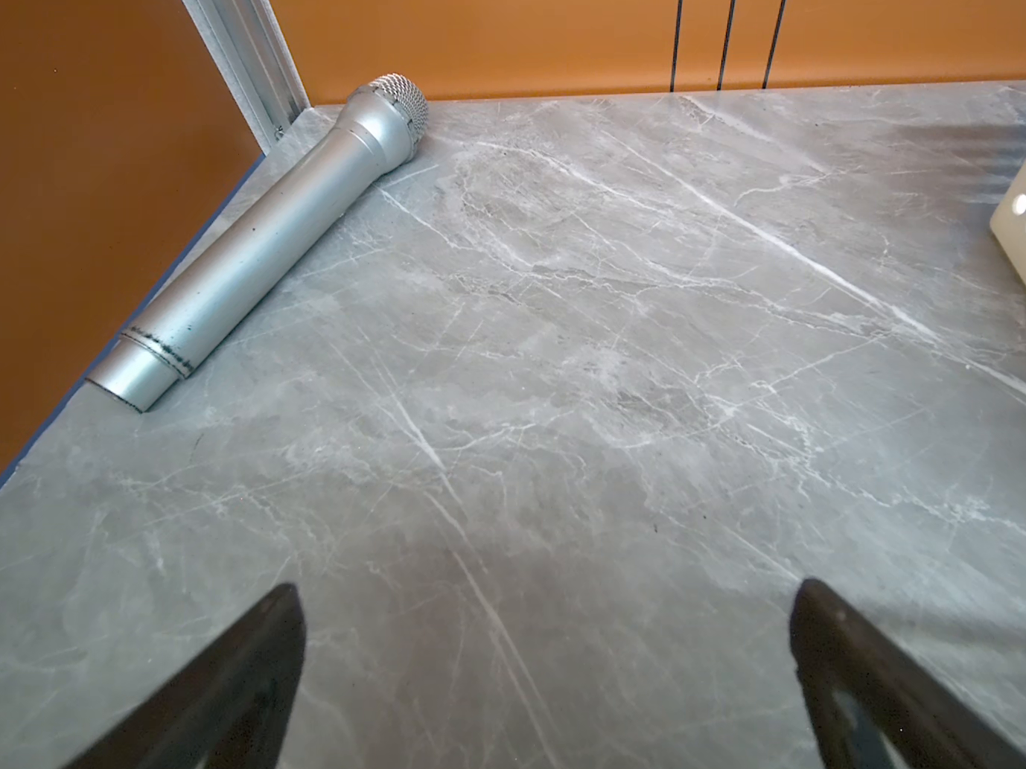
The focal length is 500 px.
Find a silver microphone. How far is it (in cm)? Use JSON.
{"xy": [206, 300], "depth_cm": 23.4}
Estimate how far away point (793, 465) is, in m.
0.18
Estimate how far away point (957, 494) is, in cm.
17.2
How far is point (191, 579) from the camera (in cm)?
17.6
